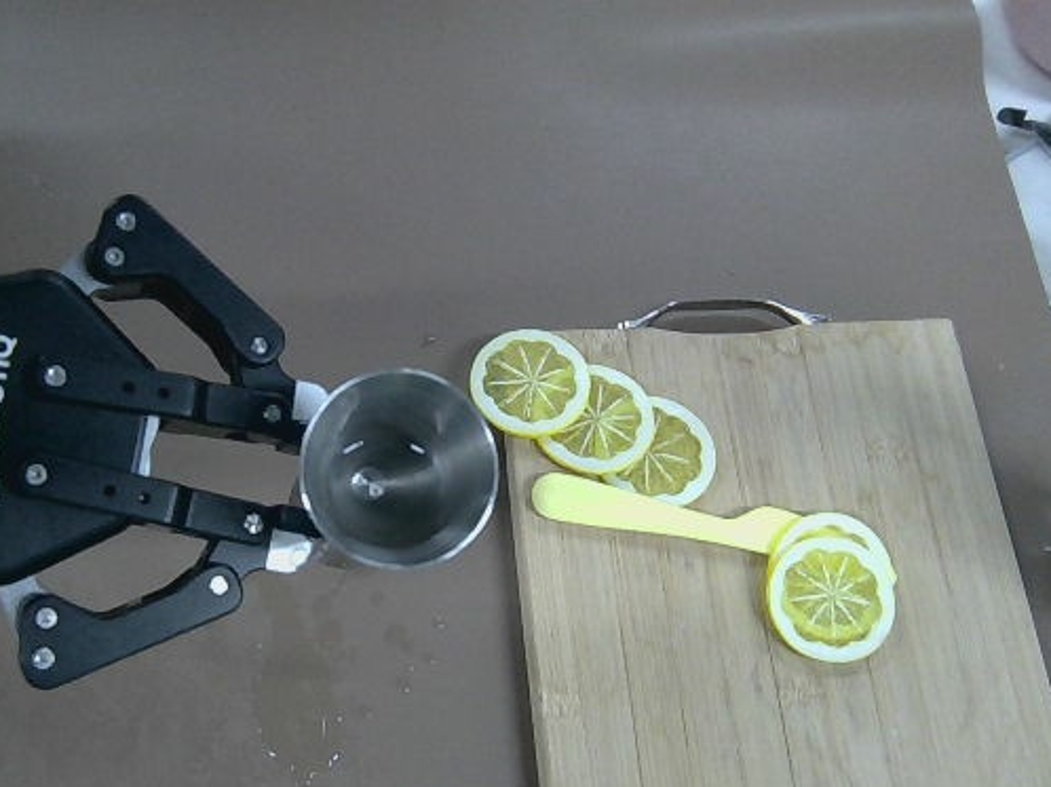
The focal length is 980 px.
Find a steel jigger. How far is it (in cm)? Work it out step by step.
Pixel: (402, 467)
Opposite edges: (300, 469), (499, 469)
Size in the image = 499 - 300 = 199 px
True size ≈ 4.9 cm
Distance from the camera = focal length · true size / size in the image = 980 · 4.9 / 199 = 24.1 cm
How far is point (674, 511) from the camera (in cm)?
45.4
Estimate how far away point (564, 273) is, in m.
0.523
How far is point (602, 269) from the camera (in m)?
0.525
